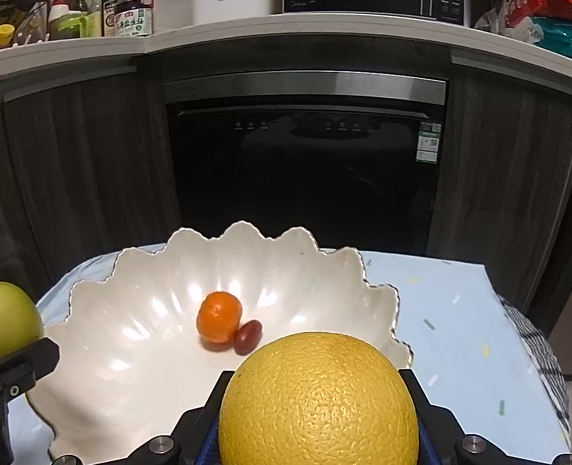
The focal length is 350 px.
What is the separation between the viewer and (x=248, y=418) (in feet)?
0.229

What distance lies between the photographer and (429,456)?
0.062 meters

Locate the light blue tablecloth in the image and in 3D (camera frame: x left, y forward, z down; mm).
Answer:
(452, 343), at (-153, 279, 99)

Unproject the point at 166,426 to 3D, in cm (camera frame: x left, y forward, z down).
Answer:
(9.2, 21.5, 13.8)

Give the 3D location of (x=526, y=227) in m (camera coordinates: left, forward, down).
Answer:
(-0.552, 0.664, -0.032)

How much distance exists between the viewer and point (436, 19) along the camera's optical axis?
0.663m

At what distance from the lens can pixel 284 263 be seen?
0.340 meters

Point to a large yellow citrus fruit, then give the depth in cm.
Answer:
(318, 448), 6.0 cm

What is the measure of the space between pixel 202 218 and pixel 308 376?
79.7 centimetres

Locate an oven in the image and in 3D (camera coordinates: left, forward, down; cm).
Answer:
[305,170], at (-4.0, 73.0, -13.3)

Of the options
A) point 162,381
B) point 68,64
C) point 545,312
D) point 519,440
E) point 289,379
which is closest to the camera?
point 289,379

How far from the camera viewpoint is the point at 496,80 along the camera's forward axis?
0.546 meters

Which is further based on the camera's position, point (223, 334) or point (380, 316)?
point (223, 334)

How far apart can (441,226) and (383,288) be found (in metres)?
0.542

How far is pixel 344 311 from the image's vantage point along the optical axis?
11.22 inches

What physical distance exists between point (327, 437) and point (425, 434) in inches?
1.10

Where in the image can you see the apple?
(3, 330)

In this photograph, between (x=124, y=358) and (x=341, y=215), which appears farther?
(x=341, y=215)

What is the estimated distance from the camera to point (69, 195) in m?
0.512

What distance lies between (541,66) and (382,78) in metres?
0.327

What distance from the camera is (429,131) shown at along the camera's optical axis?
63.1cm
